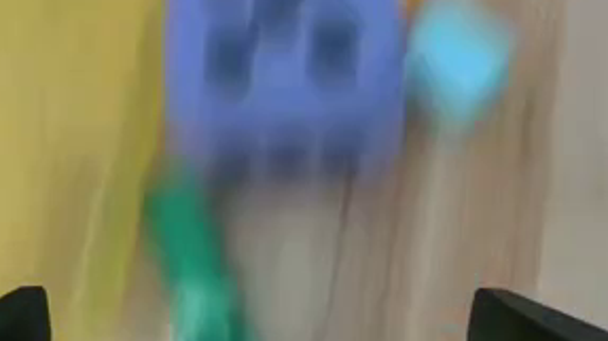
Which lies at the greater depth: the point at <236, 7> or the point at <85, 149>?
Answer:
point at <85, 149>
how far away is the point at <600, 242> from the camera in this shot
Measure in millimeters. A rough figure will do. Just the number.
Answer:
280
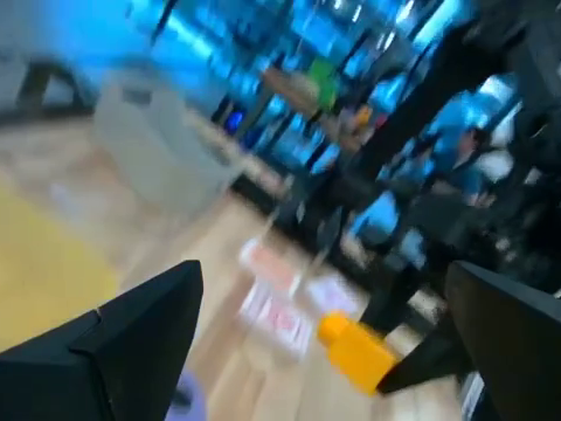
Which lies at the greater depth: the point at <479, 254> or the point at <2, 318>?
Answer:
point at <2, 318>
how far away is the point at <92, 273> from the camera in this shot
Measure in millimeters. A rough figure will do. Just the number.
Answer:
293
